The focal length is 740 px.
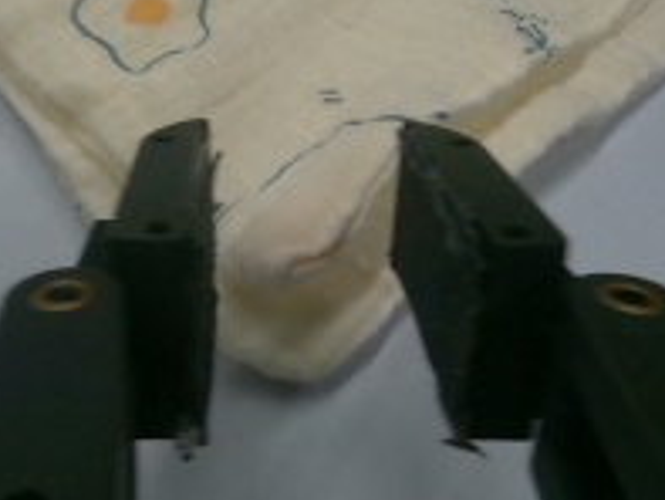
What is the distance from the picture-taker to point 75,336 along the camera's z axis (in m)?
0.066

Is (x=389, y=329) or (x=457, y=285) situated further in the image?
(x=389, y=329)

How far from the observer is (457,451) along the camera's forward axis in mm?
124

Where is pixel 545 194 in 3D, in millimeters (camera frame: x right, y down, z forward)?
(43, -12, 156)

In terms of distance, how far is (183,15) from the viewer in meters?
0.160

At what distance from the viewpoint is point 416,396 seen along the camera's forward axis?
12.7cm

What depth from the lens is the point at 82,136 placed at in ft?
0.451

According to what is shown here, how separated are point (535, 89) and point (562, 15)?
0.080 feet

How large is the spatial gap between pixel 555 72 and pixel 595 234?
0.041 meters

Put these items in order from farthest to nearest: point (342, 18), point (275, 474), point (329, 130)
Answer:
point (342, 18) > point (329, 130) > point (275, 474)

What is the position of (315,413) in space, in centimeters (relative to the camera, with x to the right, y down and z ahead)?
(-0.3, 2.7, 12.3)

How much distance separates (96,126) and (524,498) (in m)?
0.099

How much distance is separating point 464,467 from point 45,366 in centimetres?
7.9

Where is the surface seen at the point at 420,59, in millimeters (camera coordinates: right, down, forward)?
(19, -42, 163)

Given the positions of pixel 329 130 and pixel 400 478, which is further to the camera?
pixel 329 130

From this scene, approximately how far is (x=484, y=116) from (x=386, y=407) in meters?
0.066

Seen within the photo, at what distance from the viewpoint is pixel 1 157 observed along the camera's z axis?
0.141 meters

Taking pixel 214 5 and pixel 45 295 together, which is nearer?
pixel 45 295

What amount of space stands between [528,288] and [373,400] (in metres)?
0.052

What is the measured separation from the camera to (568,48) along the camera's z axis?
0.170 m

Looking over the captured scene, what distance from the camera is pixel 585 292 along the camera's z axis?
78 millimetres

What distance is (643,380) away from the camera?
0.066 meters

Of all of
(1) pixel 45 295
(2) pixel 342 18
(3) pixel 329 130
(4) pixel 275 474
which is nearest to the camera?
(1) pixel 45 295
